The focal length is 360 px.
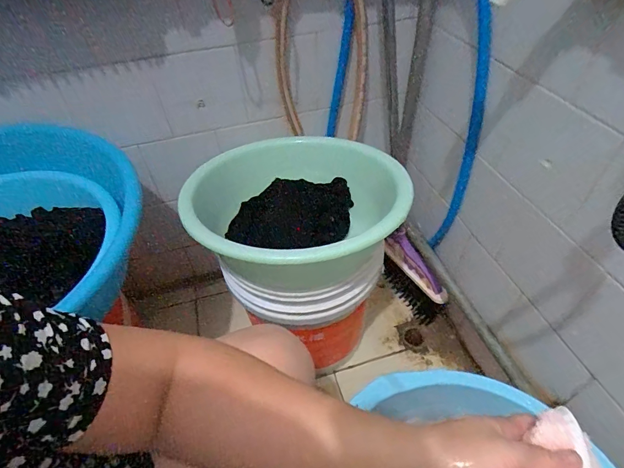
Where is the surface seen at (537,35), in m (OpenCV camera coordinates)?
(0.280, -0.246, 0.450)

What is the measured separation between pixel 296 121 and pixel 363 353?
560mm

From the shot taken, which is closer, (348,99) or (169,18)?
(169,18)

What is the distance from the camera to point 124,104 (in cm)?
65.9

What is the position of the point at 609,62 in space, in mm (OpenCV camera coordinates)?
(324, -186, 395)

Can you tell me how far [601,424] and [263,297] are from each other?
1.710 feet

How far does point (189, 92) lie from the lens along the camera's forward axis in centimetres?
68.4

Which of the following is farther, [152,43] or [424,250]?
[424,250]

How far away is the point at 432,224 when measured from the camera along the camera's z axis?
80.9 centimetres

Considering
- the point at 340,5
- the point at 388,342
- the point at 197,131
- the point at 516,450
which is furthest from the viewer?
the point at 388,342

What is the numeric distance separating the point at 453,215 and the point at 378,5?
1.362 ft

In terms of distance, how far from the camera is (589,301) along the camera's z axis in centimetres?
49.2

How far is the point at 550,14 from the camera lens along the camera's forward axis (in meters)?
0.42

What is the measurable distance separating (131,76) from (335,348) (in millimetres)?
640

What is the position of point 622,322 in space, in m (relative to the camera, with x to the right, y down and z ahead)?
(0.389, 0.111, 0.455)

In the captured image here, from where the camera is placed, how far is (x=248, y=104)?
28.39 inches

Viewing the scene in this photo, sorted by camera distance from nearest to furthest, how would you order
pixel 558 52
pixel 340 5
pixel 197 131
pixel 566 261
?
pixel 558 52 < pixel 566 261 < pixel 340 5 < pixel 197 131

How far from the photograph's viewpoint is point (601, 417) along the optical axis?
20.32 inches

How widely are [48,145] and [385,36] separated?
602mm

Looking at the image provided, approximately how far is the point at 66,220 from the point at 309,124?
49.4 cm

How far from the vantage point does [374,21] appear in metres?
0.64

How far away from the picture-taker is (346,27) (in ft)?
2.18

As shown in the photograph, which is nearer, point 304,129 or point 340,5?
point 340,5
